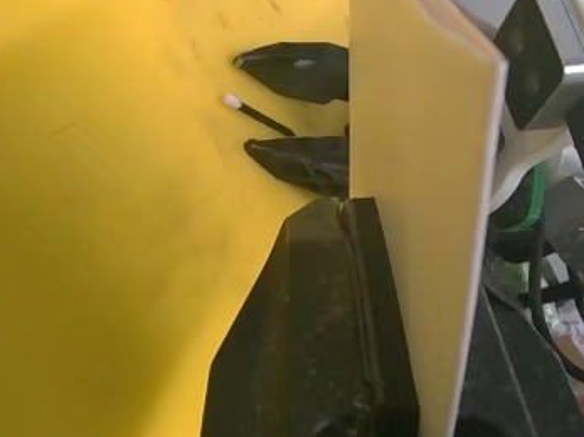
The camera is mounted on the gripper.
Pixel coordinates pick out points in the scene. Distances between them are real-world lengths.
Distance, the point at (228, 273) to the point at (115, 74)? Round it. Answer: 6 cm
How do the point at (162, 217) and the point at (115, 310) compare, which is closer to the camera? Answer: The point at (115, 310)
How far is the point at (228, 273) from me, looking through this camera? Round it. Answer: 19 cm
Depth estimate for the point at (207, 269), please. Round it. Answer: 18 cm
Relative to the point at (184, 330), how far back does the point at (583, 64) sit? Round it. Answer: 5 cm
